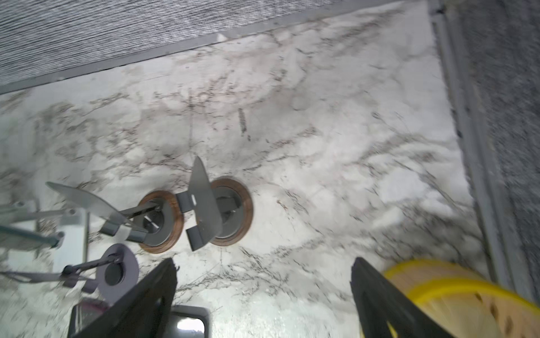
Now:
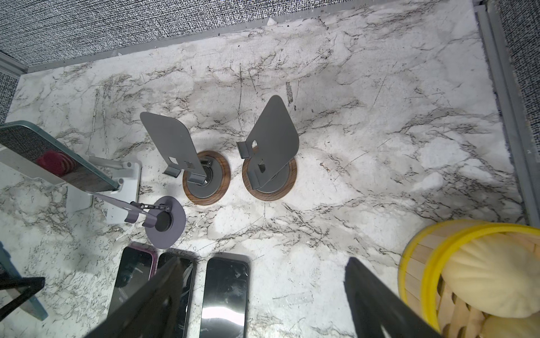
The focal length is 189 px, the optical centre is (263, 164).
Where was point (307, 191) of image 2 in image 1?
[264, 233]
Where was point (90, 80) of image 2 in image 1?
[29, 111]
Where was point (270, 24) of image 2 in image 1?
[221, 40]
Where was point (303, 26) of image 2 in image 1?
[255, 43]
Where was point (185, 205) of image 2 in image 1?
[137, 253]
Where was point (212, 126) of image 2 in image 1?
[163, 161]
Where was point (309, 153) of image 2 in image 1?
[266, 189]
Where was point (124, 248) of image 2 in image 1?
[74, 306]
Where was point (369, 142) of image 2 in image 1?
[327, 176]
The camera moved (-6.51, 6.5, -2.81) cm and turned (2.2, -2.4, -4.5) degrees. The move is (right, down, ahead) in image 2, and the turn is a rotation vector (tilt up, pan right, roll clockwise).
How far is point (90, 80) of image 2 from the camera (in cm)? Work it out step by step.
Same point in image 1: (29, 111)
Lens distortion: small, but non-square pixels can throw off triangulation
Depth by eye: about 49.4 cm
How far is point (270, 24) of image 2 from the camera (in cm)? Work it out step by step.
Same point in image 1: (221, 40)
Lens distortion: small, but non-square pixels can throw off triangulation
Depth by eye: about 39.5 cm
